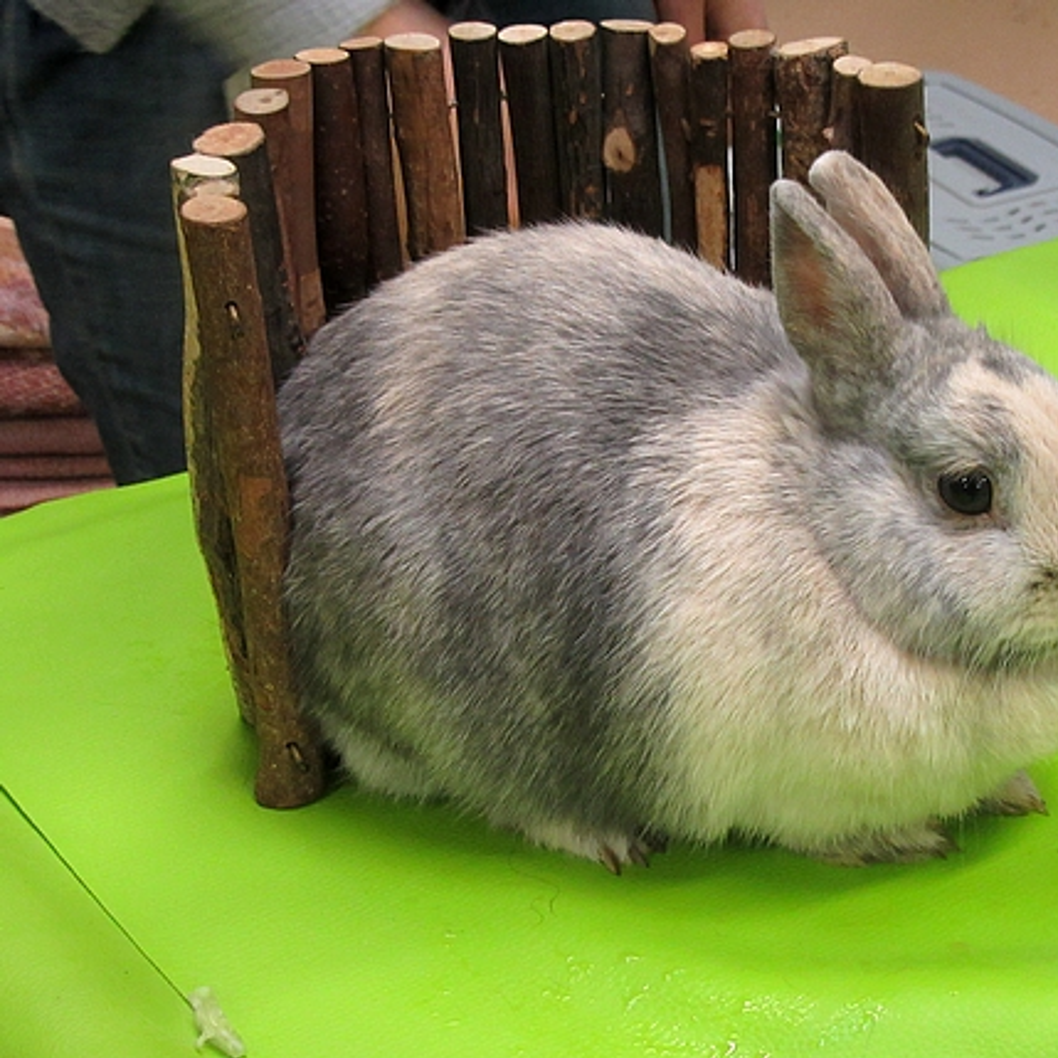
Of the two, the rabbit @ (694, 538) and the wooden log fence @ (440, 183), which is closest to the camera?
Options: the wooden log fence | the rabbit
the rabbit
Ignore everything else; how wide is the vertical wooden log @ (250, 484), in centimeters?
1.9 cm
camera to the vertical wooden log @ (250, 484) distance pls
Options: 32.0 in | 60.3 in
32.0 in
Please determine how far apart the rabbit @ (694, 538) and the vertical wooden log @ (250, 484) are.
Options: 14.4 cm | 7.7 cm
14.4 cm
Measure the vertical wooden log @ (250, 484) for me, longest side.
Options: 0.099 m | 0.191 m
0.191 m
